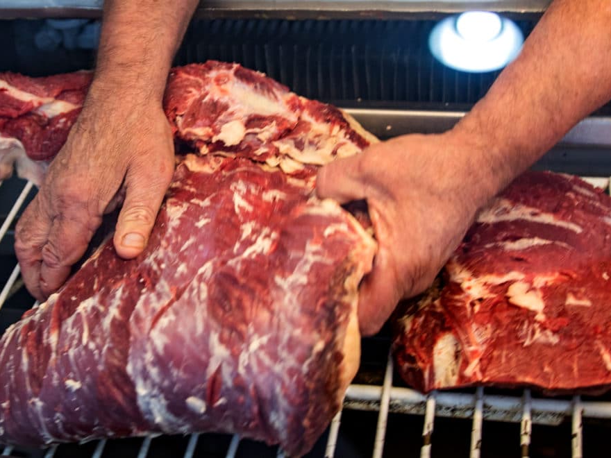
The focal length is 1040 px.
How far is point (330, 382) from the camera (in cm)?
76.9
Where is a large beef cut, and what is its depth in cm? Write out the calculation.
Location: (203, 293)
Opposite edges: (52, 442), (355, 130)
Size in pixels = sqrt((355 - 52)^2 + (442 - 130)^2) = 435 px
Actual size ≈ 34.0 cm
Depth = focal length * actual size / size in pixels = 1040 * 34.0 / 435 = 81.3 cm
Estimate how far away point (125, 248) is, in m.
0.836
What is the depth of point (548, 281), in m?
0.840
